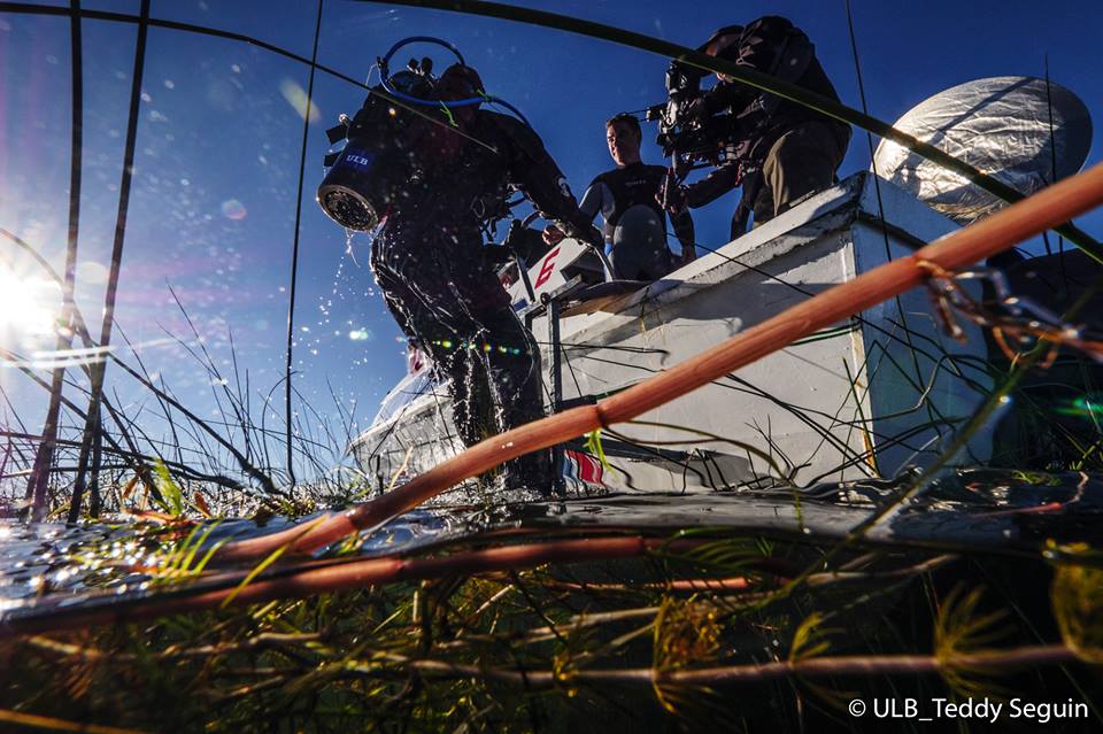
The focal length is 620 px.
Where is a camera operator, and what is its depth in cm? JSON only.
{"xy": [765, 124], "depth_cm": 291.4}
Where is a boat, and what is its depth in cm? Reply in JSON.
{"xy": [757, 278], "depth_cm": 220.7}
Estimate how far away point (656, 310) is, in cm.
253.7
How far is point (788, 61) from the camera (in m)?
2.720
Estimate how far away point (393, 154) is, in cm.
258.8
